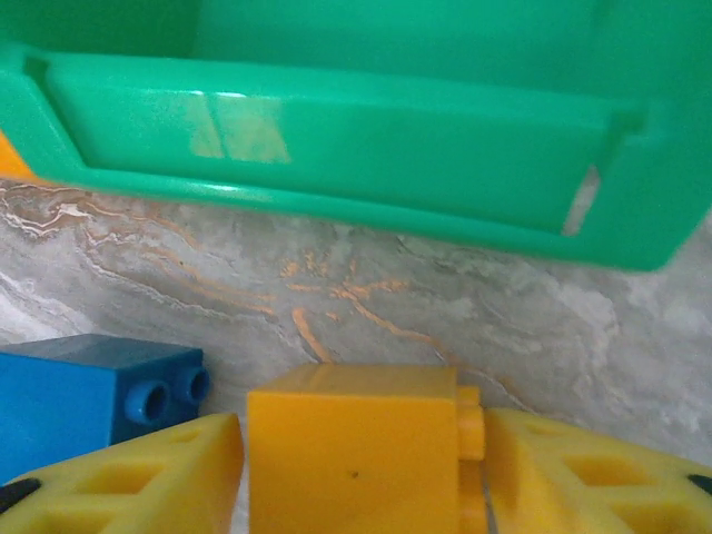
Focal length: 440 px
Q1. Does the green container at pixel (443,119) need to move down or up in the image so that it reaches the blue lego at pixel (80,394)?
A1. down

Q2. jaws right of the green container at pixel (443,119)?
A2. no

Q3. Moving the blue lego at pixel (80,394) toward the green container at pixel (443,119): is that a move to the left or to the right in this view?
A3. right

